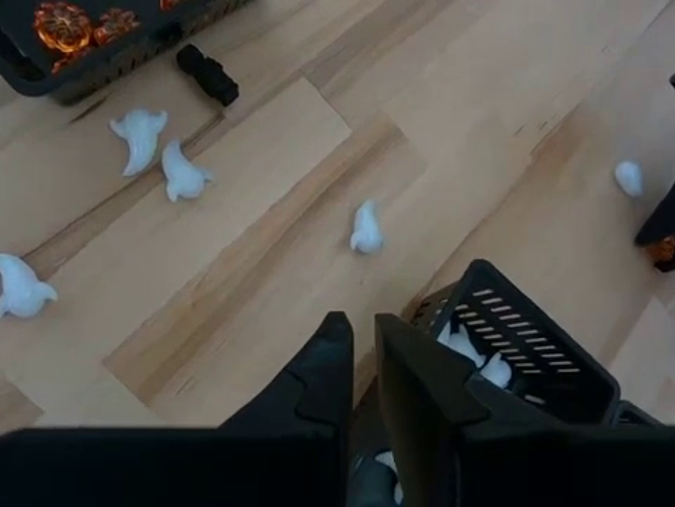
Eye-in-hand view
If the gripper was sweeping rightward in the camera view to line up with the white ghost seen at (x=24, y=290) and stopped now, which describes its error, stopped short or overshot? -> overshot
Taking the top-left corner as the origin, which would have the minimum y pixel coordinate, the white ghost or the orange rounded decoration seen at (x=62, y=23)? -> the orange rounded decoration
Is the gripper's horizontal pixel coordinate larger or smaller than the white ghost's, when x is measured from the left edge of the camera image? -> larger
